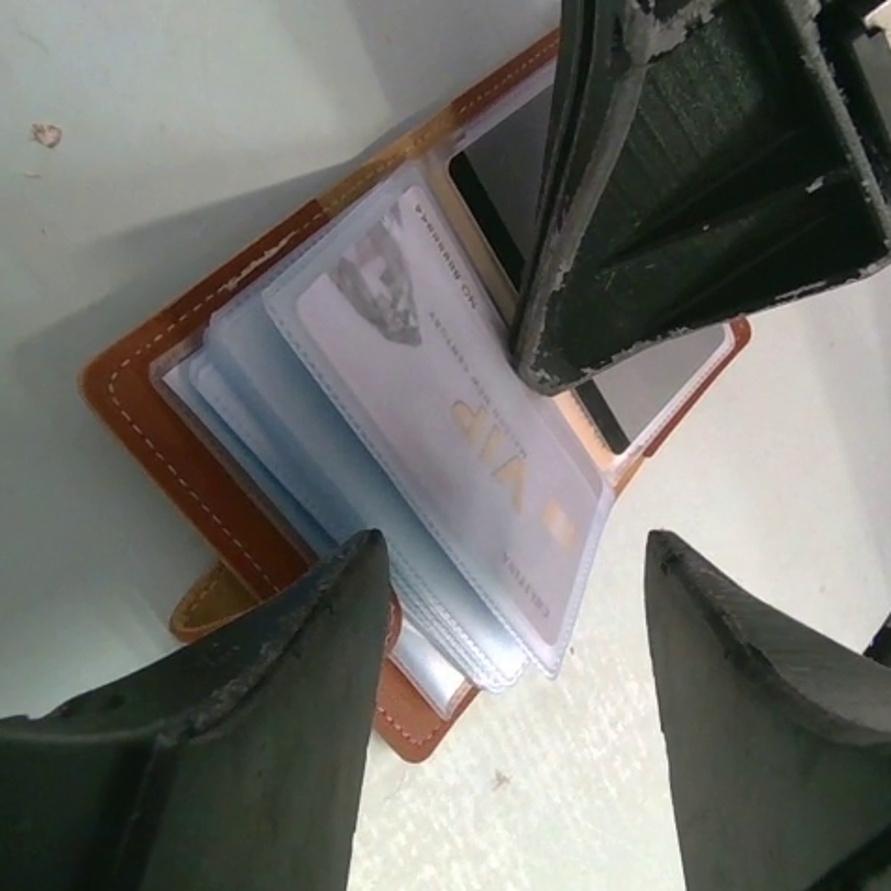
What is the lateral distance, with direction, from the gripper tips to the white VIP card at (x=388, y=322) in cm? 2.4 centimetres left
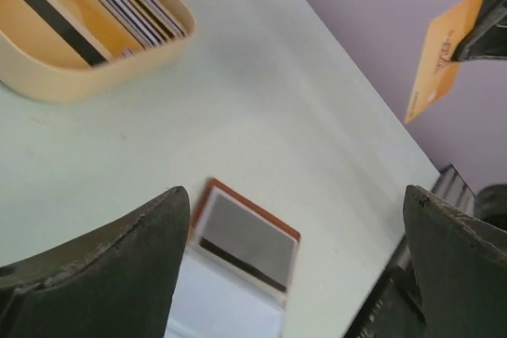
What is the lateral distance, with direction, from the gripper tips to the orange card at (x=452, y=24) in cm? 9.3 centimetres right
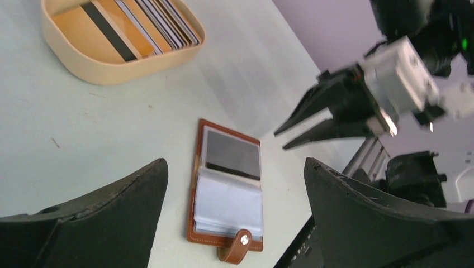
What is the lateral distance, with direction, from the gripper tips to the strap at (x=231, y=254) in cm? 0.6 centimetres left
